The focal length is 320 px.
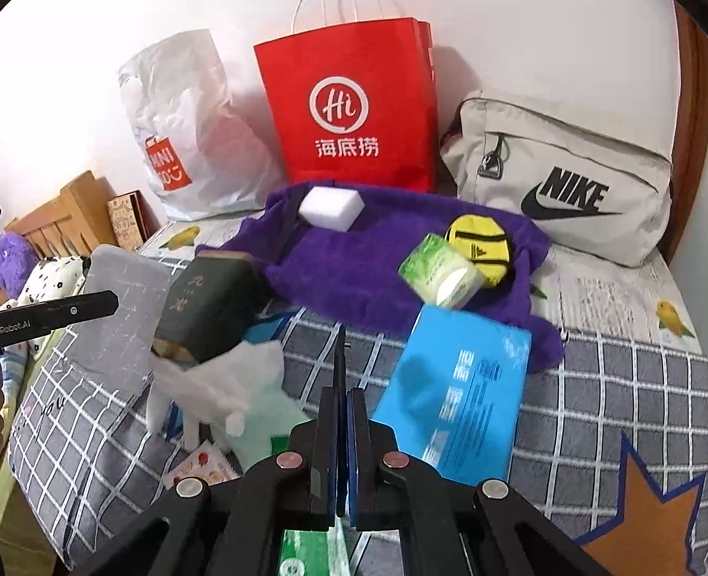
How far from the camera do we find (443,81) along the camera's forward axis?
1.378ft

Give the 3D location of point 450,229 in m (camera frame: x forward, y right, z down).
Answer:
(0.356, 0.112, -0.069)

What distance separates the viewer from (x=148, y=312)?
0.654ft

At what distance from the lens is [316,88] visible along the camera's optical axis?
0.371 m

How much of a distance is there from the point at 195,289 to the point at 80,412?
21.2cm

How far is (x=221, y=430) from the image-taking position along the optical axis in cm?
21.3

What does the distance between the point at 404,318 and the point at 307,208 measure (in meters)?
0.222

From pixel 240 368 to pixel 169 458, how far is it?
10.7cm

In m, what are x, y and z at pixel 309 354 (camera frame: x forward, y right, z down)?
(0.279, -0.040, 0.060)

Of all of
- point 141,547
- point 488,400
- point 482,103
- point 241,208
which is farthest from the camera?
point 241,208

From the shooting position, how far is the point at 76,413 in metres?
0.239

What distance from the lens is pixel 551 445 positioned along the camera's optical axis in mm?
185

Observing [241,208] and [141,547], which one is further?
[241,208]

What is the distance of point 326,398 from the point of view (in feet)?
0.348

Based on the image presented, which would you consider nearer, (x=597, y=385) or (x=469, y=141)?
(x=597, y=385)

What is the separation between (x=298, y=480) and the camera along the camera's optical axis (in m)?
0.069

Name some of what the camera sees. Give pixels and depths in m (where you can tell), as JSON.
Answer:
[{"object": "blue tissue pack", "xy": [465, 398], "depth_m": 0.171}, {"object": "dark green box", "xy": [211, 305], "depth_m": 0.262}, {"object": "blanket", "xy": [620, 388]}, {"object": "green packet", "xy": [315, 564], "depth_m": 0.144}, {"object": "fruit-print sachet", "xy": [201, 468], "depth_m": 0.197}]

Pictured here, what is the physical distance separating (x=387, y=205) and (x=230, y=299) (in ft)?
0.835
